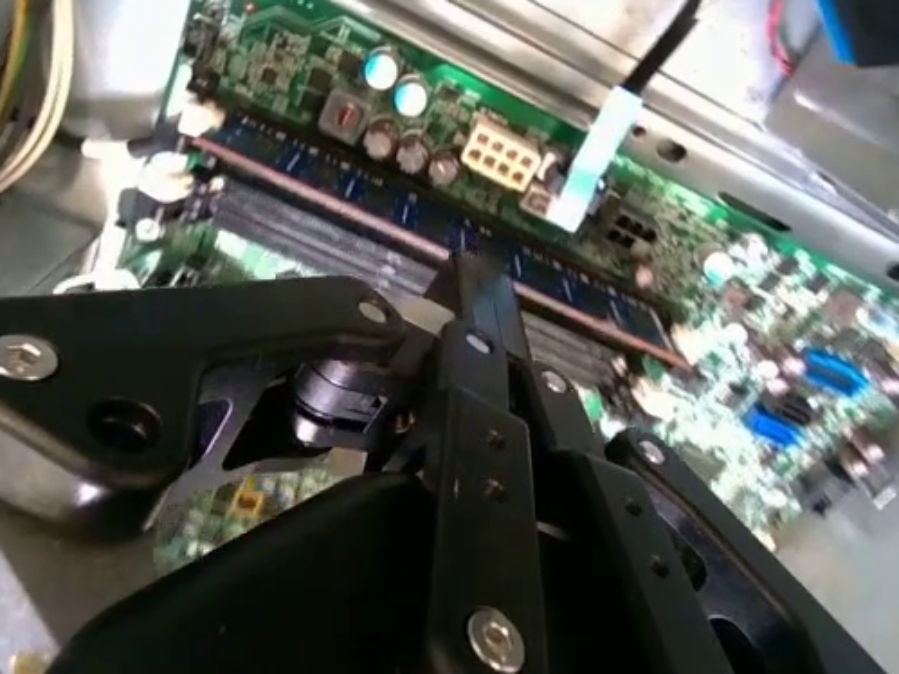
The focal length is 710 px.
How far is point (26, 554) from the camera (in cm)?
6.3
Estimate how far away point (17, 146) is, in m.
0.190
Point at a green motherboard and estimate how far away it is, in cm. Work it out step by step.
Position in the image: (779, 366)
Edge pixels: (180, 46), (882, 445)
Apparent span = √((882 - 180)² + (445 - 46)²) = 807 px
Actual span ≈ 24.4 cm
Depth = focal length × actual span / apparent span = 710 × 24.4 / 807 = 21.5 cm
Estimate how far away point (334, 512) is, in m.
0.078
